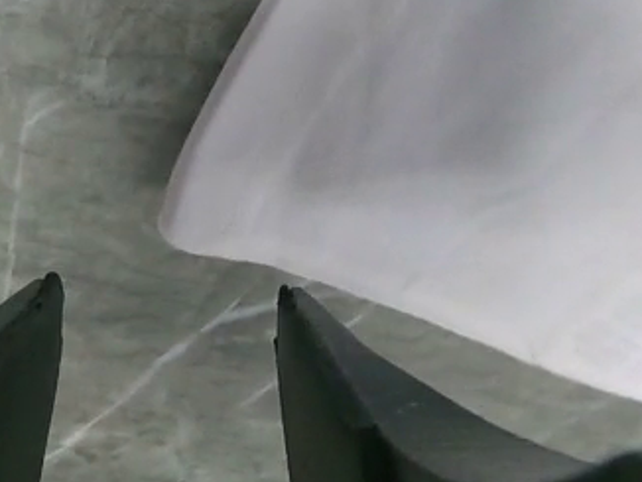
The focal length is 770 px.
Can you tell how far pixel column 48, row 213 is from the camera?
17.7 cm

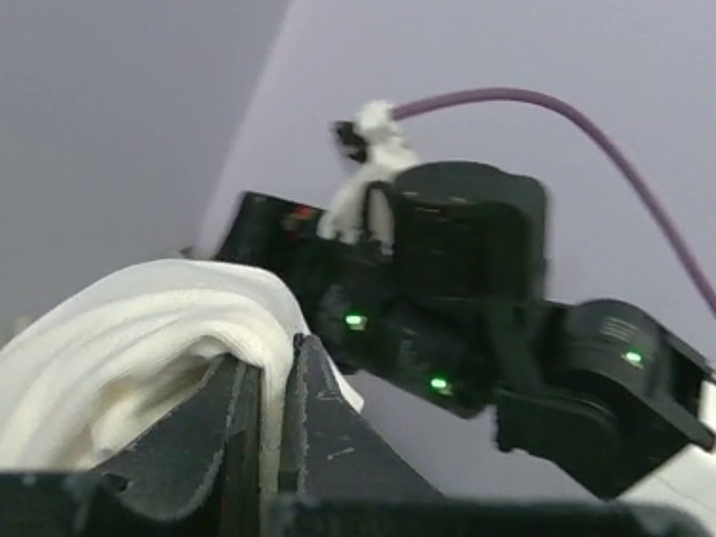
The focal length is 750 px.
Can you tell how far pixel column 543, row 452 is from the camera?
33.3 cm

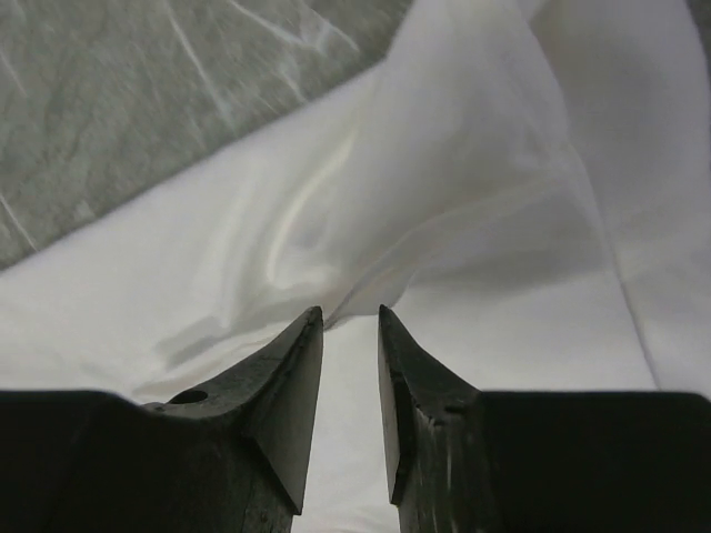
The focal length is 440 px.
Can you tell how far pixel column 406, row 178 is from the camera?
14.8 cm

